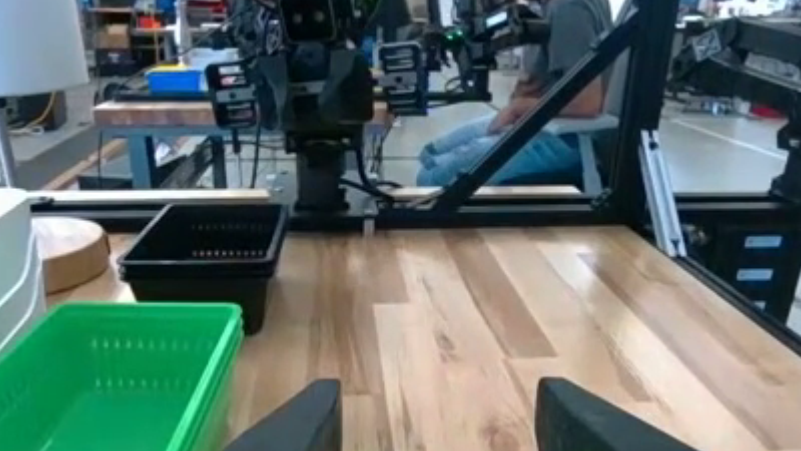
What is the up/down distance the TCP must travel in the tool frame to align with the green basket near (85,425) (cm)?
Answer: Down: 15.0 centimetres
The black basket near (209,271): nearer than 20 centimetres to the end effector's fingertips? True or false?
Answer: False
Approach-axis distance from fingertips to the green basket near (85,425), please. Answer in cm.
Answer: 24.4 centimetres
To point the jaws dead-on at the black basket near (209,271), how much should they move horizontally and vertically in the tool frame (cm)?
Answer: Left: 14.8 centimetres; down: 9.3 centimetres
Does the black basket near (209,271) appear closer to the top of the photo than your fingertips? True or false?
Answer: True
